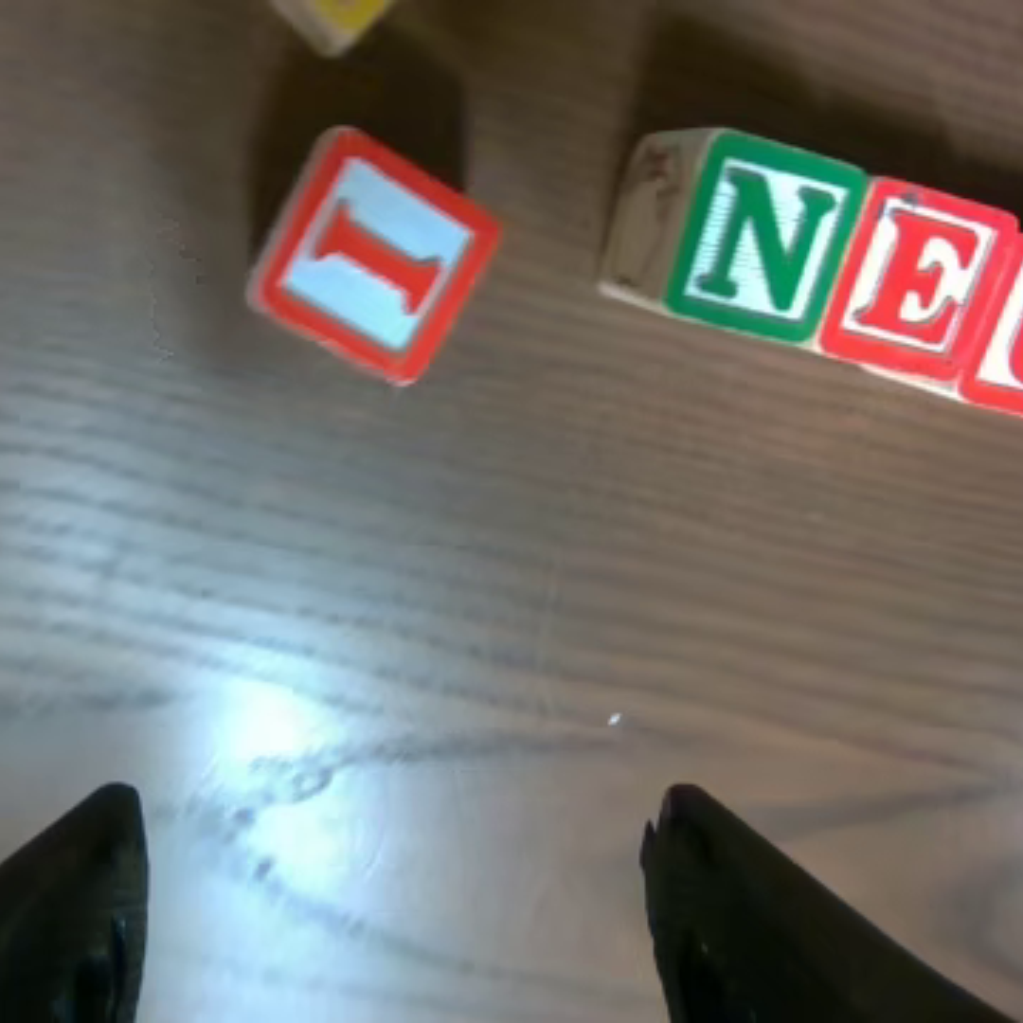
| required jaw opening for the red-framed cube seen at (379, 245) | 3.1 cm |
